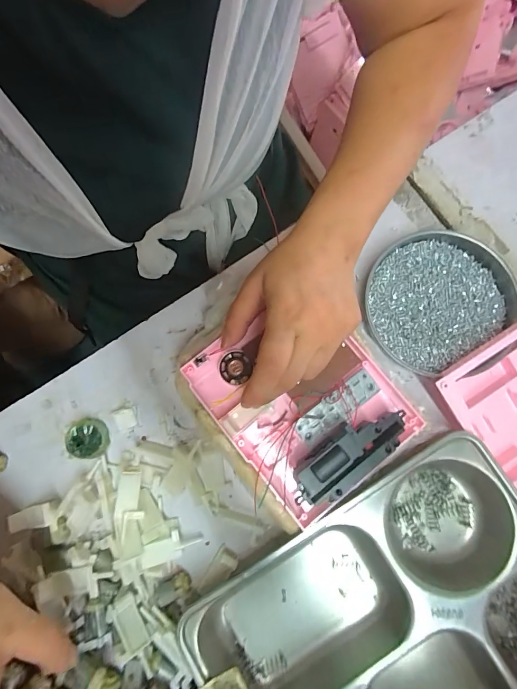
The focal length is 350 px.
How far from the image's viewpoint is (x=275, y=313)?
246 millimetres

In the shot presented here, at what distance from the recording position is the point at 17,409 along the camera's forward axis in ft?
1.087

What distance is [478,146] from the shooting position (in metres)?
0.367

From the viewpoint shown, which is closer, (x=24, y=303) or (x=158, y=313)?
(x=158, y=313)

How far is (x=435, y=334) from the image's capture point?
1.094ft

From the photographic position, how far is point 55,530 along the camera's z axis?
296 mm

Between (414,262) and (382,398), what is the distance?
0.448ft

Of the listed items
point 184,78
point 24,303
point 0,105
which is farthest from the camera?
point 24,303

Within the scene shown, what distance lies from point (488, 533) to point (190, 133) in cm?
38.6

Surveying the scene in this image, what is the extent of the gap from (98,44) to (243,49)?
0.282 ft

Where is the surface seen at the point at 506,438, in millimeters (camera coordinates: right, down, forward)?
(215, 81, 306)

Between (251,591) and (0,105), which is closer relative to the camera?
(0,105)

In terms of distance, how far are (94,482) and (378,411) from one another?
25.8 cm

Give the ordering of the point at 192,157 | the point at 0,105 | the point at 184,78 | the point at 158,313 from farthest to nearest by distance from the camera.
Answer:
1. the point at 158,313
2. the point at 192,157
3. the point at 184,78
4. the point at 0,105

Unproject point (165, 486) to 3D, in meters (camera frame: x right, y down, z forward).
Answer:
(-0.080, 0.124, 0.306)

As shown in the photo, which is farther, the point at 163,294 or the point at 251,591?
the point at 163,294

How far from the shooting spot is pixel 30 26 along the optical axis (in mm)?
156

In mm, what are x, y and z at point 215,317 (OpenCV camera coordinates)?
(-39, -24, 321)

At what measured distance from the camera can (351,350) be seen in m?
0.303

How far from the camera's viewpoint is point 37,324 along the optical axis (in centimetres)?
86.4

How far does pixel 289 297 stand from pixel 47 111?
171 millimetres

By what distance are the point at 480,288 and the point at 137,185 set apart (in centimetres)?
31.3

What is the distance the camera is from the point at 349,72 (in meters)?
0.646
